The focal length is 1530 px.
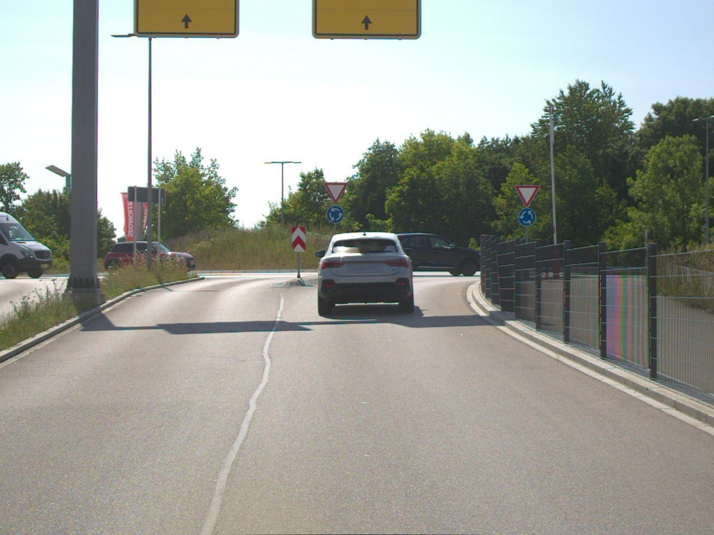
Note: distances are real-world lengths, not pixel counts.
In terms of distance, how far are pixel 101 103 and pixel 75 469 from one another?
24.1m

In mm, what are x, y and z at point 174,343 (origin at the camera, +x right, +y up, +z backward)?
(-2708, -1114, -22664)

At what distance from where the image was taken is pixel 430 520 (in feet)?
26.9

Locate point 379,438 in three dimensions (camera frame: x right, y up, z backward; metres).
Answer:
(0.17, -1.31, -11.82)

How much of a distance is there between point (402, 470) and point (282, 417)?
3.17 metres

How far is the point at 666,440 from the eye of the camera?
11.5 m

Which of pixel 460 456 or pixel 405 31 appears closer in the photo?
pixel 460 456

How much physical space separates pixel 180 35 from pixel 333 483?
2506 cm

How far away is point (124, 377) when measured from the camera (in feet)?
57.1

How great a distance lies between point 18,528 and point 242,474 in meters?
2.05

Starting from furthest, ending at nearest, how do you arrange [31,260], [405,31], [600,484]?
[31,260] → [405,31] → [600,484]

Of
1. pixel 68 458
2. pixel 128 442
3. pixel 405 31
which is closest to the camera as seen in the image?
pixel 68 458

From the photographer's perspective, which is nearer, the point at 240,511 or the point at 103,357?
the point at 240,511

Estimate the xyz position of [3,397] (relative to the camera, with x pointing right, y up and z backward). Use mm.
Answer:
(-3586, -1314, -15505)

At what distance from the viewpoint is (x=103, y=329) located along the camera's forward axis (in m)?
26.1

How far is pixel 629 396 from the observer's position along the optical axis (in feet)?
47.6

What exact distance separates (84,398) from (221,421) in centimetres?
270

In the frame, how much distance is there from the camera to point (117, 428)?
41.4 ft

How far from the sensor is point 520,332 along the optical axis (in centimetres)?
2332

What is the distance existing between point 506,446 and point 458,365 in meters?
6.80

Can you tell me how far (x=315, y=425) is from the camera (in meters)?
12.6

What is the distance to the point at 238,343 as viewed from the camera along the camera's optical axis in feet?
72.7

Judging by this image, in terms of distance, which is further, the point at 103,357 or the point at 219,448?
the point at 103,357
